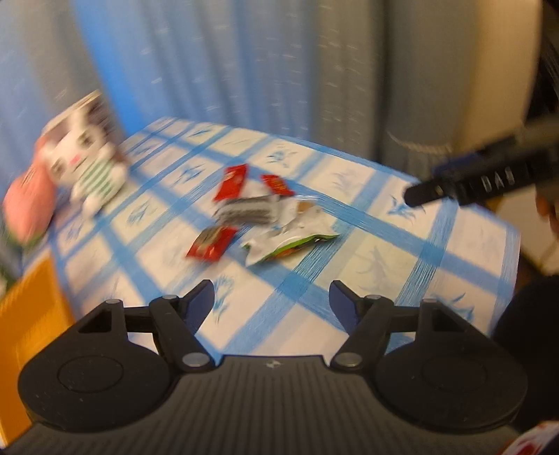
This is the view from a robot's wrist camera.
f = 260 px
How far is the point at column 130, row 267 from me, looking through this camera? Give it in cm. 31.9
At what distance from the camera does the point at column 284, row 182 appear? Give it in cm. 37.4
How far back from the point at column 373, row 173 is the point at column 295, row 114 along the optical axis? Give it in cm. 65.0
